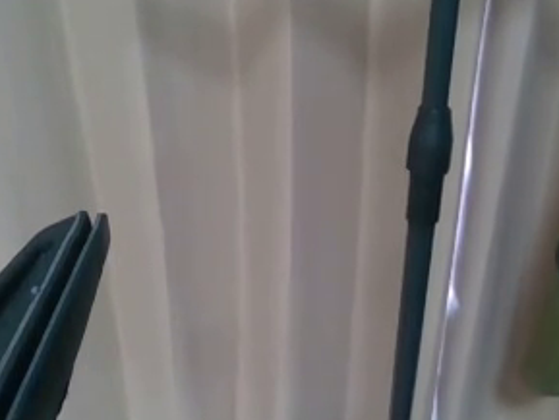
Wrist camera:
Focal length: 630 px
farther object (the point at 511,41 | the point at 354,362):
point at 354,362
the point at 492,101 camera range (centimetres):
66
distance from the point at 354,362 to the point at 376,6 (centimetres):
46
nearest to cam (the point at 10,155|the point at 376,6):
point at 376,6
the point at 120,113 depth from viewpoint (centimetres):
71
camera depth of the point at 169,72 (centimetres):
69
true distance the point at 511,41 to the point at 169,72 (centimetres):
35
